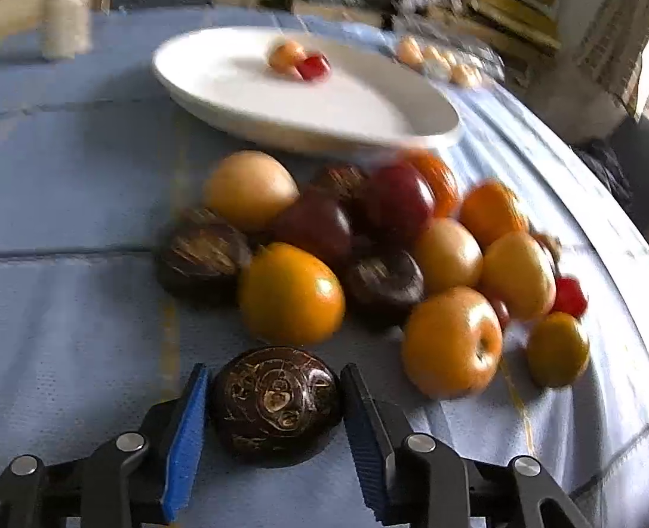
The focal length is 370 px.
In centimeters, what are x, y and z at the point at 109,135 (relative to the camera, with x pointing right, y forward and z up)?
(-14.4, 21.0, 9.1)

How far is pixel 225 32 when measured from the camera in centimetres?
31.0

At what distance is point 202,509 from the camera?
0.096 m

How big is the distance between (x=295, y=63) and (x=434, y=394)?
30.4cm

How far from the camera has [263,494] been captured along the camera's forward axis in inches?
4.12

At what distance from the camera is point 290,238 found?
0.500 ft

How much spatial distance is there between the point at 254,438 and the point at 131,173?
16.9 centimetres

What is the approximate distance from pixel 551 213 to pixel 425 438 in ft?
0.991

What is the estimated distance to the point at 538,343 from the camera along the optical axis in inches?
6.14

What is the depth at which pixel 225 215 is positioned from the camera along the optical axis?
0.542 feet

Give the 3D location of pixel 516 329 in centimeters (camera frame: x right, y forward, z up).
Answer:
(11.0, 18.7, -3.5)

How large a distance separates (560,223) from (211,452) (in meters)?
0.332

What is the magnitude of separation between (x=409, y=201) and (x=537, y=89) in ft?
6.009

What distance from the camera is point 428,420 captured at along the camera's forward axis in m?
0.139

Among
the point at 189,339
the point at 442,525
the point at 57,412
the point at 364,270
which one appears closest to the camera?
the point at 442,525

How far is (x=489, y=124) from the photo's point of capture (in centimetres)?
40.4

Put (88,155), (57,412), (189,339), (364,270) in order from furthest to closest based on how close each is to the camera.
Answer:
(88,155) → (364,270) → (189,339) → (57,412)

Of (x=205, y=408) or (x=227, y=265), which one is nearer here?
(x=205, y=408)

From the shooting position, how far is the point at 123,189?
0.180 meters

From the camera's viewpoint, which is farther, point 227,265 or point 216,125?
point 216,125

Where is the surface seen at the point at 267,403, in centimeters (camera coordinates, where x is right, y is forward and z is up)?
(-1.6, 10.0, -4.0)

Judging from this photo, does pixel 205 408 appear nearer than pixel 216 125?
Yes

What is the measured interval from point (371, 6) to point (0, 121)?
1.361m
